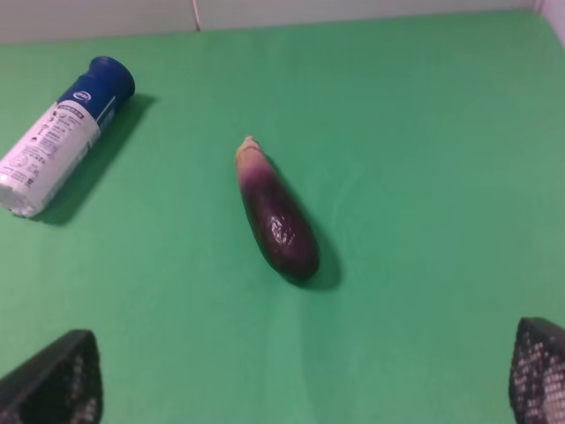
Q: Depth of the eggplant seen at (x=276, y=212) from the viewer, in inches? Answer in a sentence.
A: Along the camera's viewing axis, the eggplant seen at (x=276, y=212) is 15.8 in out.
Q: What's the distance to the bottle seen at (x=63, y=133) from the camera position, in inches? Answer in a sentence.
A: Along the camera's viewing axis, the bottle seen at (x=63, y=133) is 18.1 in out.
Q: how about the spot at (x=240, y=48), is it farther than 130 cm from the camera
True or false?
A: False
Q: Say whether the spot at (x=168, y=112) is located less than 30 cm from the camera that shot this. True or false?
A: False
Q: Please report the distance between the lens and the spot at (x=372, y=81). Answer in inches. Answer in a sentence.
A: The distance from the camera to the spot at (x=372, y=81) is 22.2 in.
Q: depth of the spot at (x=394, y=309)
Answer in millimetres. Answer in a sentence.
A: In this image, the depth of the spot at (x=394, y=309) is roughly 387 mm.
